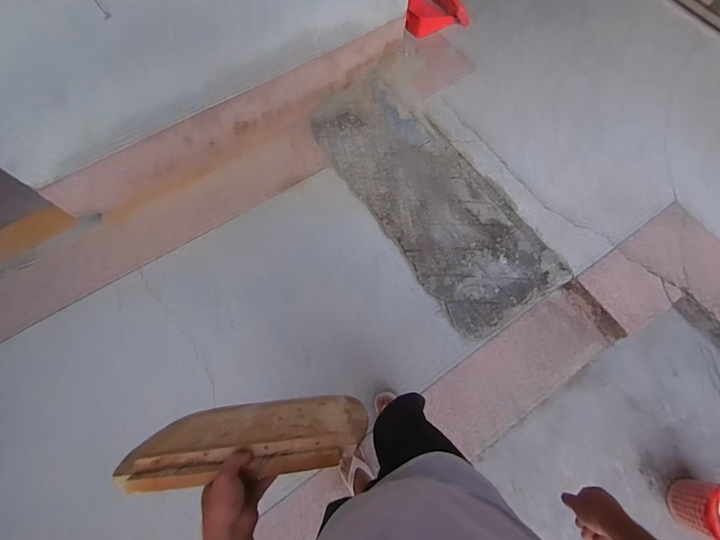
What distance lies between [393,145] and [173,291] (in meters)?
1.327

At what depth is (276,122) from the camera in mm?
1836

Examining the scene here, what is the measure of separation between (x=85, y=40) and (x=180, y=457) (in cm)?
135.1

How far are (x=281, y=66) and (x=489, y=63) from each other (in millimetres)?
1225

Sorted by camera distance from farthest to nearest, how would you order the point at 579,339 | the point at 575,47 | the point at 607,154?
1. the point at 575,47
2. the point at 607,154
3. the point at 579,339

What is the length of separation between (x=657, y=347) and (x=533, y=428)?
0.712 m

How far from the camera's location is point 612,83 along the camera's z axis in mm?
1970

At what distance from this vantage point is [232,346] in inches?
60.27

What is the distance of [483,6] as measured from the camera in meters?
2.174

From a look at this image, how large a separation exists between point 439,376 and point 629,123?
172.8cm

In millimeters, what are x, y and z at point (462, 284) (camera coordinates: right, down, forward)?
(477, 66, 1607)

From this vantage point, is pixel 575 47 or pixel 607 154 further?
pixel 575 47

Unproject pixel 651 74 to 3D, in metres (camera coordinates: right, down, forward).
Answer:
(1.707, -1.145, 2.009)

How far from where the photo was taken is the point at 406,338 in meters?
1.568

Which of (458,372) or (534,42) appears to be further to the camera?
(534,42)

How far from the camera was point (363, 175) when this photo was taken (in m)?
1.820

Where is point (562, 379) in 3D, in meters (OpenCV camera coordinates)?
(0.886, 0.481, 1.507)

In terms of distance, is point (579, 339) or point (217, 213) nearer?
point (579, 339)

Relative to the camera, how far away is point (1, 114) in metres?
1.138

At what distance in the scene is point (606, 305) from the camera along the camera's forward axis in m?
1.536

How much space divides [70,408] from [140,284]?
589mm

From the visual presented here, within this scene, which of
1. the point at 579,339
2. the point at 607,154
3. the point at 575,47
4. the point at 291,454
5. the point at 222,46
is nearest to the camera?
the point at 291,454

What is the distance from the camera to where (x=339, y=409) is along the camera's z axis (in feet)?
2.627
